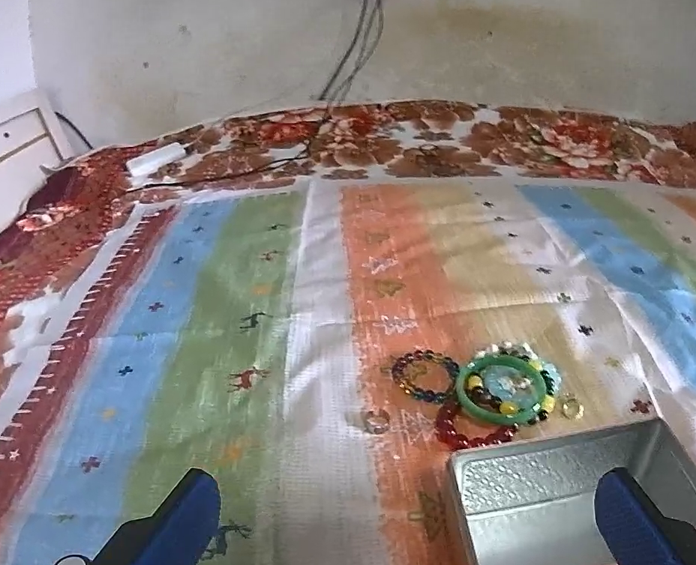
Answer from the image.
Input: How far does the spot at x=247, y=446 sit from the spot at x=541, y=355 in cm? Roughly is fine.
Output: 27 cm.
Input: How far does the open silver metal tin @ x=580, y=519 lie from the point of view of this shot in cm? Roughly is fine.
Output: 24 cm.
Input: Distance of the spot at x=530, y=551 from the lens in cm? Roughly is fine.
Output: 23 cm.
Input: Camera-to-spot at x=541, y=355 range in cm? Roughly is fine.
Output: 40 cm.
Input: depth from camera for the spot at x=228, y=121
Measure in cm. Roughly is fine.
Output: 110 cm.
